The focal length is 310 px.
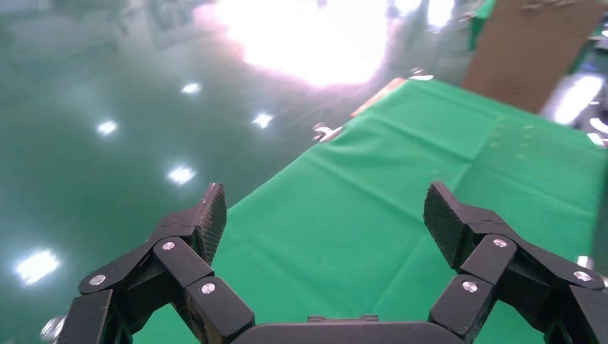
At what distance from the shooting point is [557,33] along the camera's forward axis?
1.218 metres

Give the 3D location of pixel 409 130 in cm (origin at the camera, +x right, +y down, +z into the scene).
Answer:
(27.5, -11.8, 81.5)

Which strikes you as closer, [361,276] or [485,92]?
[361,276]

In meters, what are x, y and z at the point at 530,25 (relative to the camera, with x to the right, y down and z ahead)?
(0.913, -0.608, 1.247)

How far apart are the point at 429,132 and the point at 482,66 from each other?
87.6 cm

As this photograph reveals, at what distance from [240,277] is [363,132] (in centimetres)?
47.0

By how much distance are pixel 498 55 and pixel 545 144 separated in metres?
0.749

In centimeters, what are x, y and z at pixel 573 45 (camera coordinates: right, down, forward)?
(105.5, -51.1, 121.3)

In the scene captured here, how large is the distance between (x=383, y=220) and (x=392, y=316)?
18.1 cm

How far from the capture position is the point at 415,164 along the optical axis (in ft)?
2.382

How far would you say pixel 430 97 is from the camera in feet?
3.086

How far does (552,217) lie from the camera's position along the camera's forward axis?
0.636 m

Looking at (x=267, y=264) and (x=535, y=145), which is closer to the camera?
(x=267, y=264)

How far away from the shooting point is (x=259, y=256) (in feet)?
1.767

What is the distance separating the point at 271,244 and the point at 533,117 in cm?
85.7

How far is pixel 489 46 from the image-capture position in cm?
136.4

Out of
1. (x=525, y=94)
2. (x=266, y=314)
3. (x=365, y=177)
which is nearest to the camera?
(x=266, y=314)

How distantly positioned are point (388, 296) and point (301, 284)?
0.144m

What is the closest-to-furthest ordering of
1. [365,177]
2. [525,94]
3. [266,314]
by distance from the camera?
[266,314]
[365,177]
[525,94]

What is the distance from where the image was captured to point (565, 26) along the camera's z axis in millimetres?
1197

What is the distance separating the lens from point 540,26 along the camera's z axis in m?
1.234

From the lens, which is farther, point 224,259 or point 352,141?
point 352,141

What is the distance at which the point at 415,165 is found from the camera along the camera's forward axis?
72.3 centimetres
